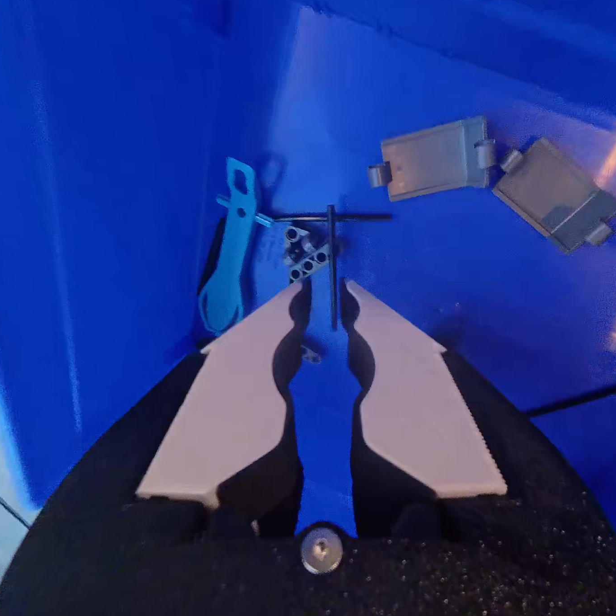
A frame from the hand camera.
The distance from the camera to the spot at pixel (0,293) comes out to 110 mm.
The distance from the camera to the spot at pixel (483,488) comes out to 61 mm.
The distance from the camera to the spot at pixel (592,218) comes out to 129 mm.
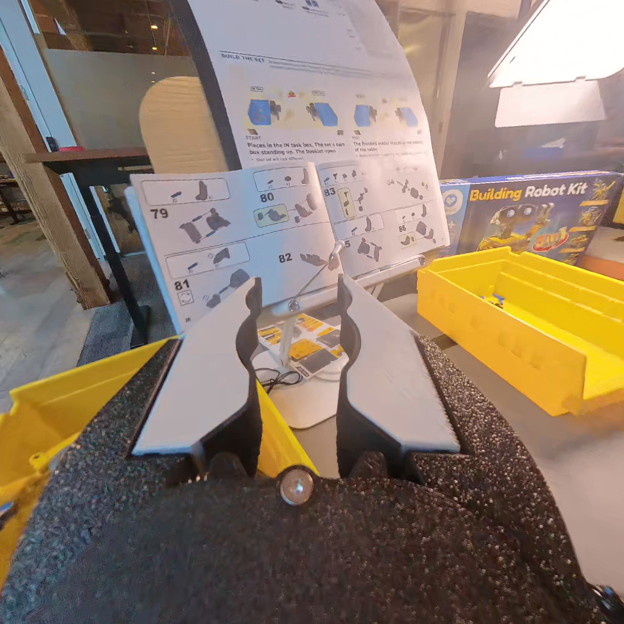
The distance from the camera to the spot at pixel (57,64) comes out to 2463 mm.
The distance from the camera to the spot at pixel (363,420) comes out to 70 mm.
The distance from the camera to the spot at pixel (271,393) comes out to 390 mm.
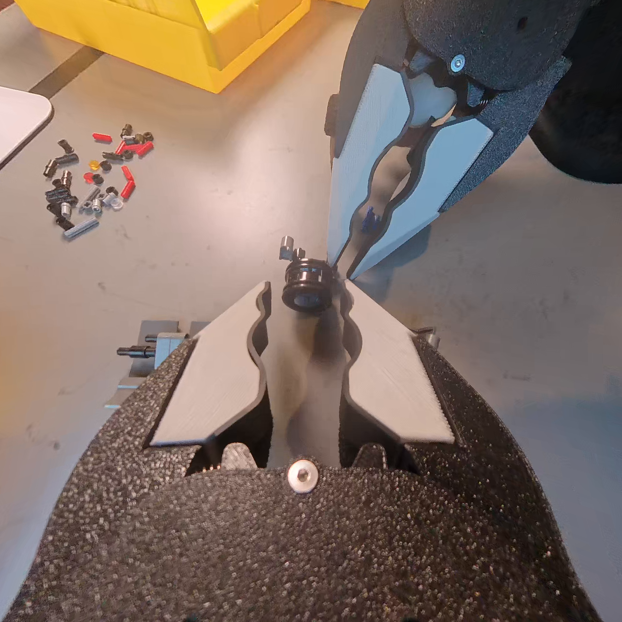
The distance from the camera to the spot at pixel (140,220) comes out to 202 mm.
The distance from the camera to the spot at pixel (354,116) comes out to 127 mm.
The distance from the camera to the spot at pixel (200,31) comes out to 206 mm.
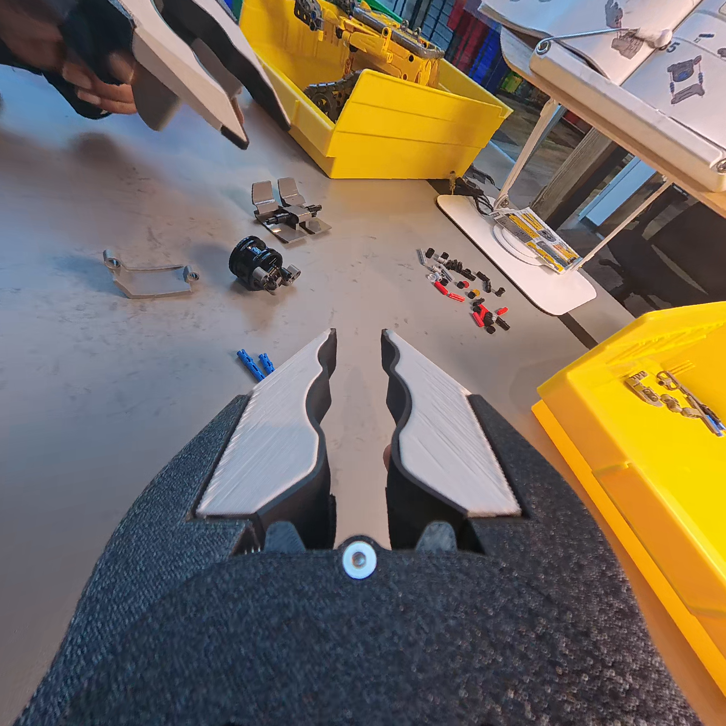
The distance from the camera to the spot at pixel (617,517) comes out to 202 mm.
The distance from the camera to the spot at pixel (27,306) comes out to 158 mm.
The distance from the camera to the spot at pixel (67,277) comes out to 174 mm.
